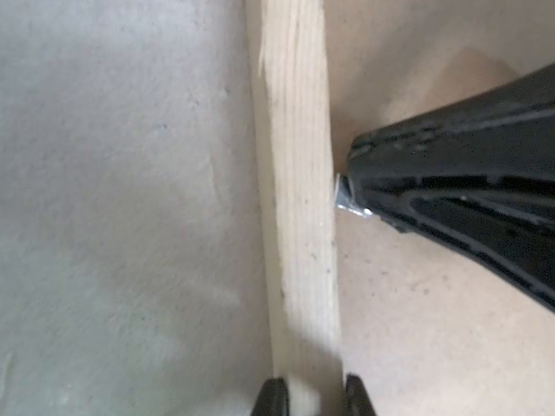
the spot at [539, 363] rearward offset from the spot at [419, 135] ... 4.9 cm.
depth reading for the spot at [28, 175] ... 8.2 cm.
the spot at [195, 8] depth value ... 8.2 cm.
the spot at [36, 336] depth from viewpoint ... 8.7 cm.
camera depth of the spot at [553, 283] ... 7.2 cm.
